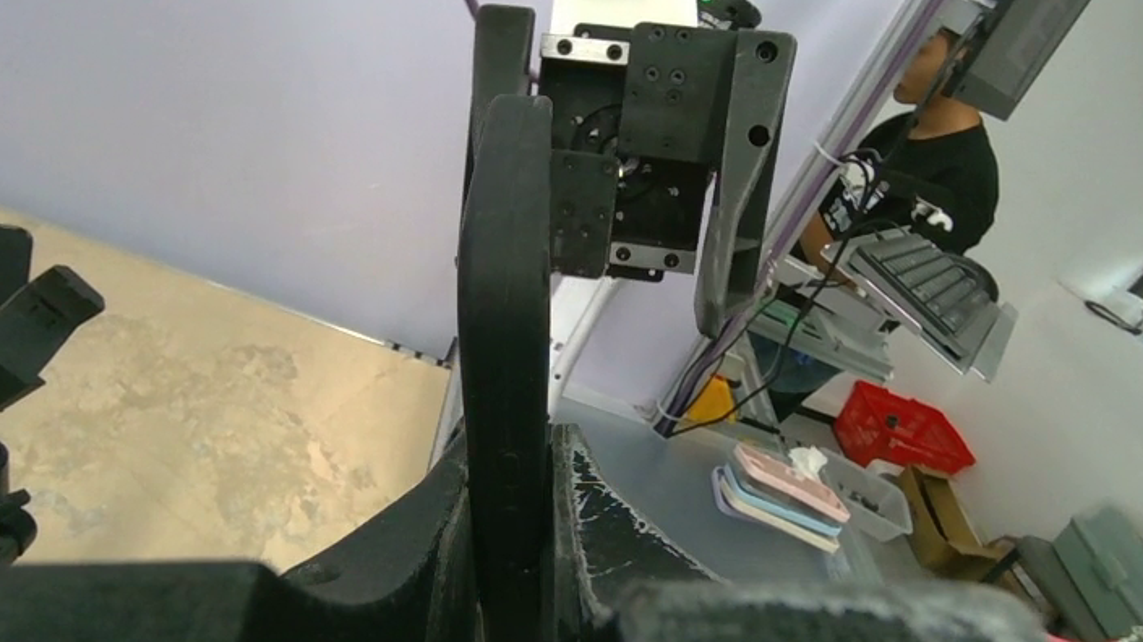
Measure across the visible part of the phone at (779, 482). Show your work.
Real size ≈ 16.3 cm
Edges: (731, 458), (849, 517)
Size in the image = √((849 − 731)² + (517 − 458)²) = 132 px
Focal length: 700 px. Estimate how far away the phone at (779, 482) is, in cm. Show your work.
Depth = focal length × real size / size in the image = 700 × 16.3 / 132 = 86.4 cm
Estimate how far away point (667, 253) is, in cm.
28.4
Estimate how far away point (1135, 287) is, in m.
2.732
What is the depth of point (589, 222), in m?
0.278
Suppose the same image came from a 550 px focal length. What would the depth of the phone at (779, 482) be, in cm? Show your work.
Depth = focal length × real size / size in the image = 550 × 16.3 / 132 = 67.9 cm
